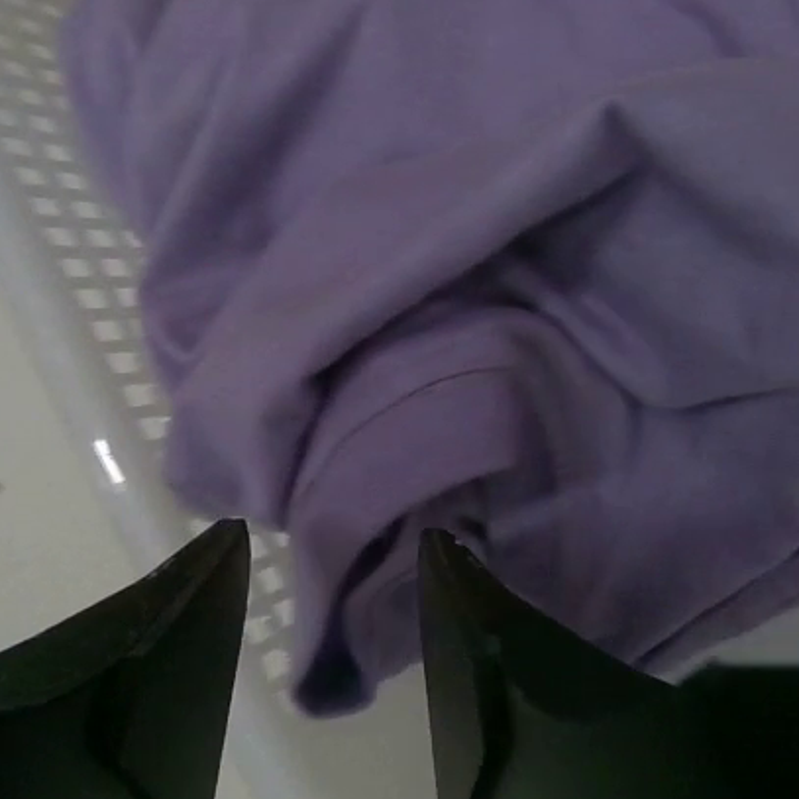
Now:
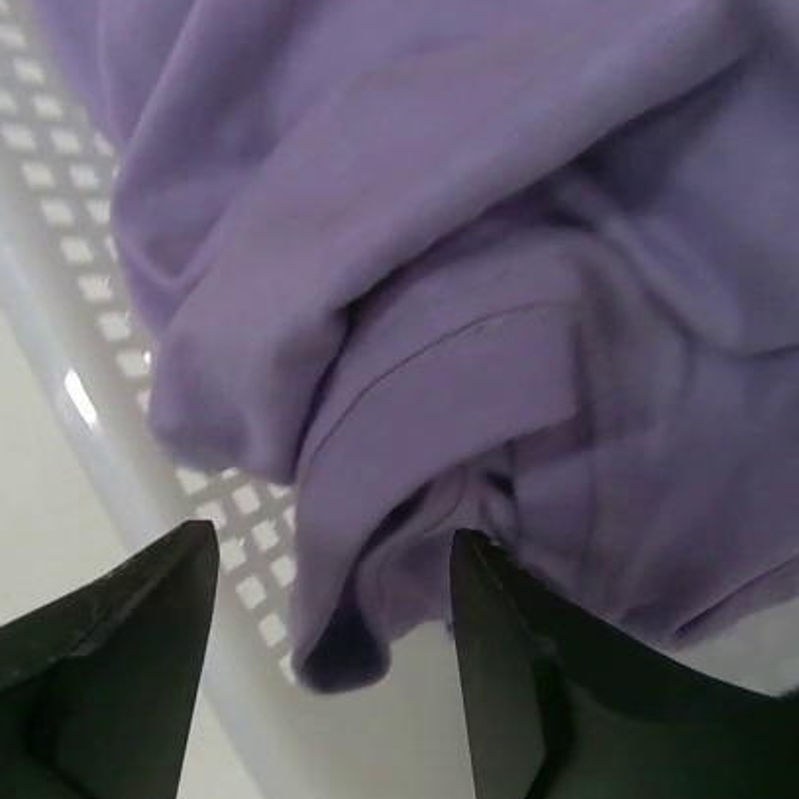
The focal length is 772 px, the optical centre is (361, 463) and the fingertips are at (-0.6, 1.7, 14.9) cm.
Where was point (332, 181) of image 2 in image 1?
[310, 270]
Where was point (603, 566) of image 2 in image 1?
[568, 600]
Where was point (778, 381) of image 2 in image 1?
[703, 434]
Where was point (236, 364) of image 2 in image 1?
[233, 422]
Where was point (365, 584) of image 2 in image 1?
[351, 618]
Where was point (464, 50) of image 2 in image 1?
[418, 159]
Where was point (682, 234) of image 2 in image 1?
[613, 310]
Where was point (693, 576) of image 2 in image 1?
[649, 608]
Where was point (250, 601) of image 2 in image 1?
[256, 637]
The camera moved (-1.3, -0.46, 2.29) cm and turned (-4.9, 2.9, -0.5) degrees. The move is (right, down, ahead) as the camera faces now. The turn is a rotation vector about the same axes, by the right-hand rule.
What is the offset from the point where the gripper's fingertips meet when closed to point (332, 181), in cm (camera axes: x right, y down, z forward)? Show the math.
In image 1: (310, 270)
Lens distortion: small
Corrected for the turn = (310, 270) rotated by (4.9, -2.9, 0.5) degrees = (271, 196)
Shift in x = 271 - 332 = -61 px
Pixels from centre = 271 - 361 = -90 px
Depth = (focal length * move right - pixels from centre * move ahead) / shift = (772 * (-1.3) - (-90) * 2.29) / (-61) = (-1003.6 - (-206.1)) / (-61) = -797.5 / (-61) = 13.1 cm
Right of the camera = (x - centre x) * depth / focal length = (332 - 361) * 13.1 / 772 = -0.5 cm
Down from the camera = (y - centre y) * depth / focal length = (181 - 463) * 13.1 / 772 = -4.8 cm
From the fingertips = (right, down, depth) - fingertips = (-0.5, -4.8, 13.1) - (-0.6, 1.7, 14.9) = (0.1, -6.5, -1.8) cm
Is that point where the fingertips would close? no
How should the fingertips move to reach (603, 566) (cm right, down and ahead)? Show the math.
In image 1: (568, 600)
Lens distortion: small
Corrected for the turn = (568, 600) rotated by (4.9, -2.9, 0.5) degrees = (524, 533)
Shift in x = 524 - 603 = -79 px
Pixels from centre = 524 - 361 = 163 px
Depth = (focal length * move right - pixels from centre * move ahead) / shift = (772 * (-1.3) - 163 * 2.29) / (-79) = (-1003.6 - 373.27) / (-79) = -1376.87 / (-79) = 17.4 cm
Right of the camera = (x - centre x) * depth / focal length = (603 - 361) * 17.4 / 772 = 5.5 cm
Down from the camera = (y - centre y) * depth / focal length = (566 - 463) * 17.4 / 772 = 2.3 cm
From the fingertips = (right, down, depth) - fingertips = (5.5, 2.3, 17.4) - (-0.6, 1.7, 14.9) = (6.1, 0.6, 2.5) cm
Is that point where the fingertips would close? no
